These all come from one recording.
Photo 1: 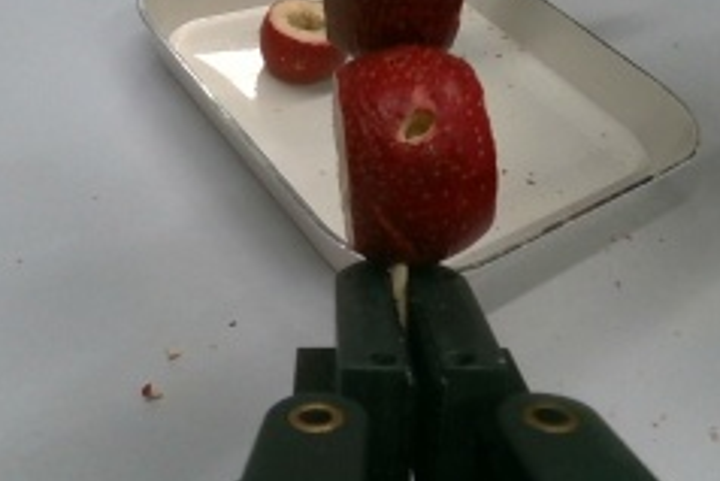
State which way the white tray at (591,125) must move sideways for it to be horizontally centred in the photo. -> Left.
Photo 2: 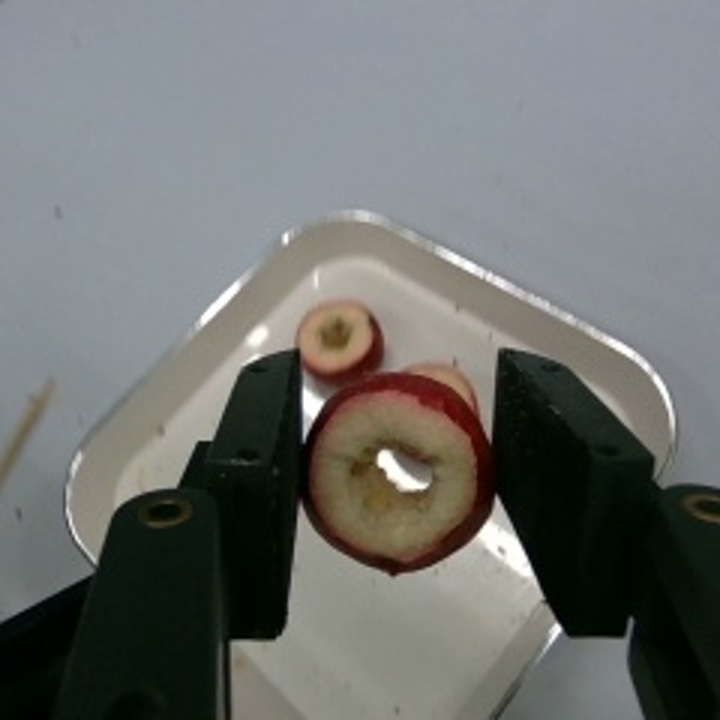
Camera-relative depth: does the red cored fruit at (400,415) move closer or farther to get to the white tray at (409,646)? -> Farther.
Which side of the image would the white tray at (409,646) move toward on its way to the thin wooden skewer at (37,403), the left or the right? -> Left.
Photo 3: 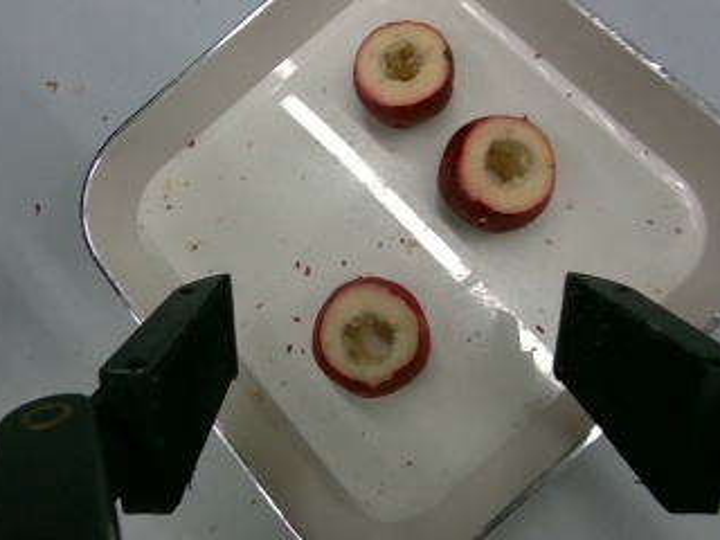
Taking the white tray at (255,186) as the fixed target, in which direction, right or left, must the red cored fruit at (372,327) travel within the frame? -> Left.
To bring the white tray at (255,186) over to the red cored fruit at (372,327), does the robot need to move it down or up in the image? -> Down.
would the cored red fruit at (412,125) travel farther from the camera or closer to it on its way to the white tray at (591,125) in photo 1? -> Farther.
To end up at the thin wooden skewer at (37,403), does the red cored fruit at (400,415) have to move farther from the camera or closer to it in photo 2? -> Farther.
